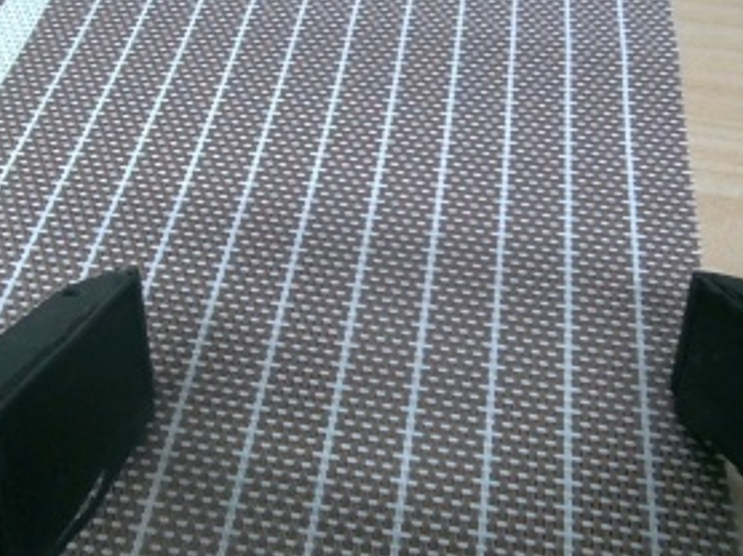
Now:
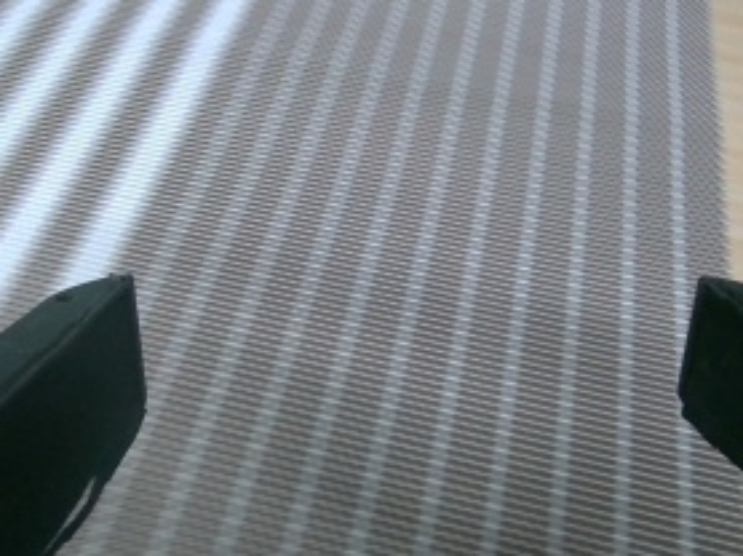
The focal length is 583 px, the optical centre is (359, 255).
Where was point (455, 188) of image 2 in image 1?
[344, 150]
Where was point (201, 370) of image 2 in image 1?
out of view
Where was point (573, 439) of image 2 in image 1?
[495, 478]
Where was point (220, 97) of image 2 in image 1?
[48, 53]
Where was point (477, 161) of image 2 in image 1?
[373, 115]
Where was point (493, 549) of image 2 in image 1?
out of view
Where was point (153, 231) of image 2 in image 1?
out of view
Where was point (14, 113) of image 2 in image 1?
out of view
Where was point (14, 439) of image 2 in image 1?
on the gripper
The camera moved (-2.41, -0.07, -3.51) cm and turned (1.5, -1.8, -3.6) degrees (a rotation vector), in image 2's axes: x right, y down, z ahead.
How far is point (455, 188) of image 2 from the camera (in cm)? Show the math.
In image 1: (344, 150)
Lens distortion: small
Without the rotation = (344, 150) rotated by (-1.5, 1.8, 3.6) degrees = (368, 166)
Parallax in x = 368 - 455 = -87 px
Pixels from centre = 368 - 359 = 9 px
Depth = (focal length * move right - pixels from centre * move ahead) / parallax = (583 * (-2.41) - 9 * (-3.51)) / (-87) = (-1405.03 - (-31.59)) / (-87) = -1373.44 / (-87) = 15.8 cm
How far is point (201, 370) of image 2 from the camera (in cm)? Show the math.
In image 1: out of view, so can't triangulate
Depth ≈ 13.3 cm
